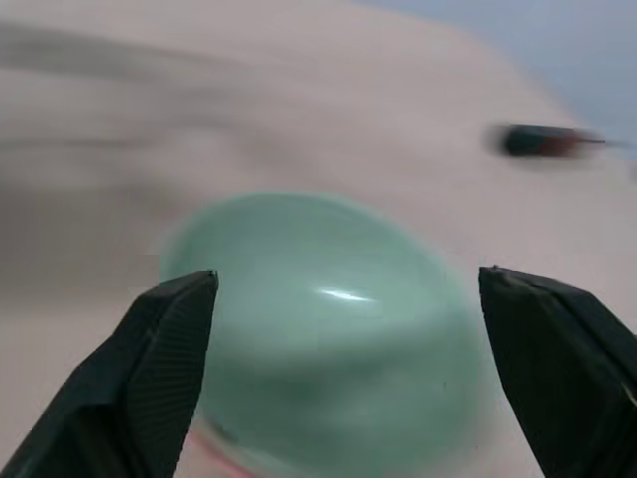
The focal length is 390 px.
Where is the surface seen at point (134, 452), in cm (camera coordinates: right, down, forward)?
(-2.8, 3.4, 6.1)

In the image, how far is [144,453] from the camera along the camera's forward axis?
63 mm

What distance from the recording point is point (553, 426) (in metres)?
0.071

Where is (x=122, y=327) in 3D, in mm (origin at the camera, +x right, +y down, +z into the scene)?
(-34, 16, 69)

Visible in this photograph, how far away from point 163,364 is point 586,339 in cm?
7.1

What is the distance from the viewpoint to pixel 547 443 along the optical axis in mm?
72

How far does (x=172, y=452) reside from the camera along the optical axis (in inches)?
2.90

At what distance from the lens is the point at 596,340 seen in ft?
0.207

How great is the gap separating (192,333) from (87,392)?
0.087ft

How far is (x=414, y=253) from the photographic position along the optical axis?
9.04 inches

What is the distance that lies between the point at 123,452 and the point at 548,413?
7.4 centimetres

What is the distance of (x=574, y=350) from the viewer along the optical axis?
65 millimetres

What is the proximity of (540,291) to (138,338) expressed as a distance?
2.89 inches

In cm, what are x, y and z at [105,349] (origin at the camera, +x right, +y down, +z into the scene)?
(-3.4, 1.8, 6.4)

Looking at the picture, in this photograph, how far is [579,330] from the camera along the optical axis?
65mm

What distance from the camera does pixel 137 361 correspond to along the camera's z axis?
61 millimetres
